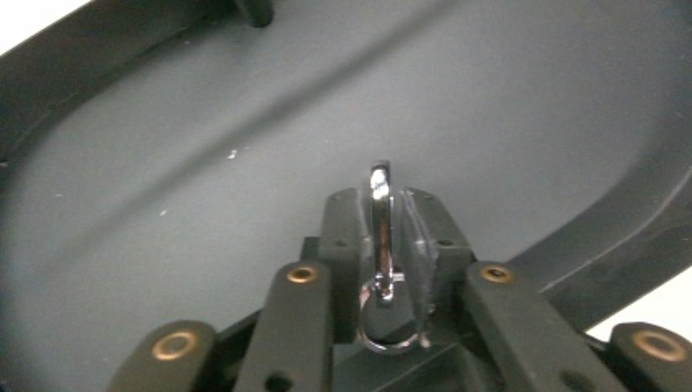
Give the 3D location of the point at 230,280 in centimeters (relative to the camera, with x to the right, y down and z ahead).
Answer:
(-4.2, 3.0, 12.8)

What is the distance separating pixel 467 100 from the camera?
5.11 inches

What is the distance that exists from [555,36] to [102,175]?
0.175 meters

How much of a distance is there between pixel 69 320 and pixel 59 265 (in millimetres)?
20

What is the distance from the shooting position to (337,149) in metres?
0.129

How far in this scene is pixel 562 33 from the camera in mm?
131

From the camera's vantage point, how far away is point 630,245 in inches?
4.90

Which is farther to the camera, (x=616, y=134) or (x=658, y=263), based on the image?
(x=616, y=134)

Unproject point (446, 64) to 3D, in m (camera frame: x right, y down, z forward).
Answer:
(0.037, -0.048, 0.130)

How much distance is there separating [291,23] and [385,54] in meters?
0.036

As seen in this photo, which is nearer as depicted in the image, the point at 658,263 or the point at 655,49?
the point at 658,263

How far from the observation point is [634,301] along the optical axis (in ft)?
0.328

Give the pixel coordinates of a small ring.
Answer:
[379,237]

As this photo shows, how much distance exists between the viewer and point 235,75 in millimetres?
129

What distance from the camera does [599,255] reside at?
0.128m

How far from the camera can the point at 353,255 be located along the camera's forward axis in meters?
0.075

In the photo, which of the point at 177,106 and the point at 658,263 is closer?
the point at 658,263

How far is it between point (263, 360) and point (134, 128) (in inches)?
4.42
